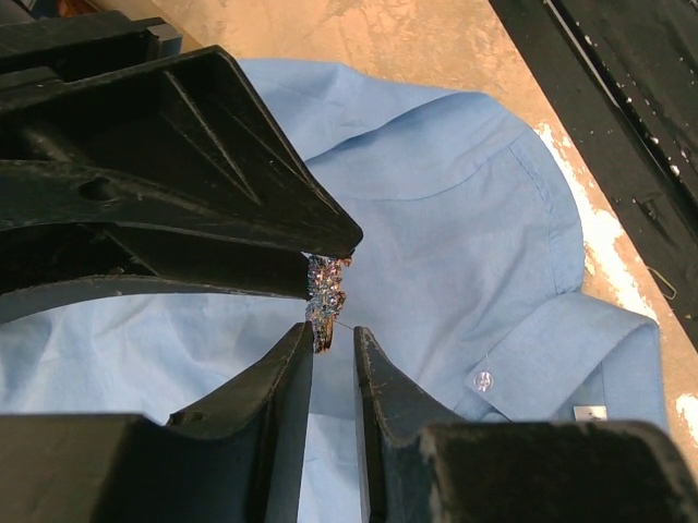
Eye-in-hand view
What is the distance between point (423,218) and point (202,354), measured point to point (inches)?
About 8.5 inches, straight-line.
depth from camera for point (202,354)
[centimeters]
I'd say 36.0 centimeters.
